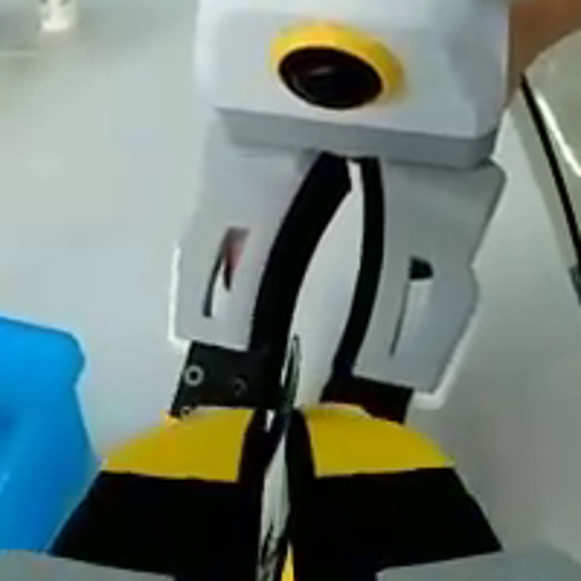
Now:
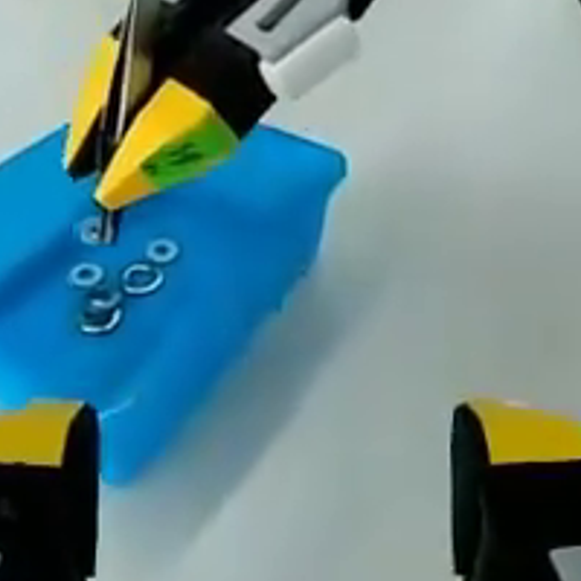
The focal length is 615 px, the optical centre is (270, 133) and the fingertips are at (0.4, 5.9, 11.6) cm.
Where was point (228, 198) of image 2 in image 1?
out of view
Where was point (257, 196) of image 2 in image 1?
out of view
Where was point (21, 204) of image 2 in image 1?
out of view
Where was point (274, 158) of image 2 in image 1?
[0, 354]
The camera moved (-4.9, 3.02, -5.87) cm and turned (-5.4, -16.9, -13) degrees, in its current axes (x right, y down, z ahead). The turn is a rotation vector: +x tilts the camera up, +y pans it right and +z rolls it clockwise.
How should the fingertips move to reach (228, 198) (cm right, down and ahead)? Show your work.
In image 1: out of view, so can't triangulate
Depth ≈ 30.4 cm
Right of the camera = (x − centre x) × depth ÷ focal length = (228 − 270) × 30.4 ÷ 615 = -2.1 cm
Down from the camera = (y − centre y) × depth ÷ focal length = (198 − 133) × 30.4 ÷ 615 = 3.2 cm
Offset = (right, down, depth) − fingertips = (-2.1, 3.2, 30.4) − (0.4, 5.9, 11.6) = (-2.5, -2.7, 18.8) cm
Would closing now pinch that exact spot? no
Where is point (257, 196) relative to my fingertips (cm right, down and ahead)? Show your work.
In image 1: out of view, so can't triangulate
Depth ≈ 29.3 cm
Right of the camera = (x − centre x) × depth ÷ focal length = (257 − 270) × 29.3 ÷ 615 = -0.6 cm
Down from the camera = (y − centre y) × depth ÷ focal length = (196 − 133) × 29.3 ÷ 615 = 3.0 cm
Offset = (right, down, depth) − fingertips = (-0.6, 3.0, 29.3) − (0.4, 5.9, 11.6) = (-1.0, -2.9, 17.7) cm
Would closing now pinch that exact spot? no
